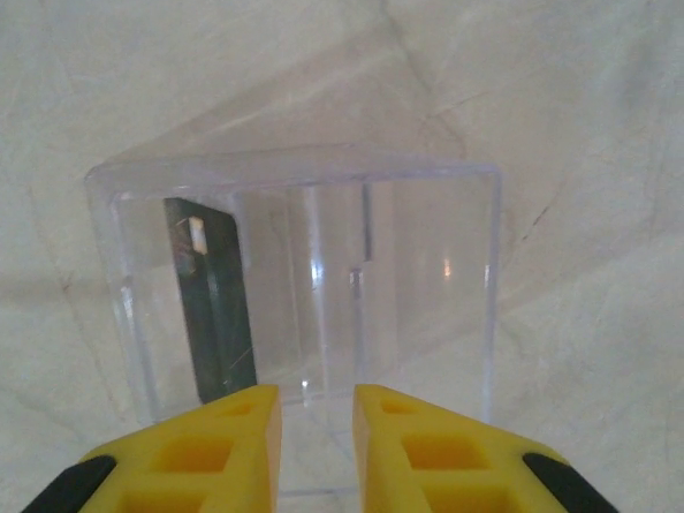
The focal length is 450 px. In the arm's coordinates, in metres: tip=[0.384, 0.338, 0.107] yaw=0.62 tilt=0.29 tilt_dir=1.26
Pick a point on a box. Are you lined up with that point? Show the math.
Box: at (313, 270)
Where the gripper would land: (262, 267)
Error right in the image: about 0.020 m
Error up in the image: about -0.003 m
Image right, in the arm's axes = (cos(yaw), sin(yaw)) = (cos(0.62), sin(0.62)) = (0.814, 0.581)
Image up, in the arm's axes = (-sin(yaw), cos(yaw)) = (-0.581, 0.814)
Move = error right * image right + error up * image up = 0.020 * (0.814, 0.581) + (-0.003) * (-0.581, 0.814) = (0.018, 0.009) m
Target = tip + move = (0.384, 0.338) + (0.018, 0.009) = (0.402, 0.347) m
Distance to move = sqrt(0.018^2 + 0.009^2) = 0.02012 m
Lined up (within 0.02 m)? 0.02012 >= 0.02, so no
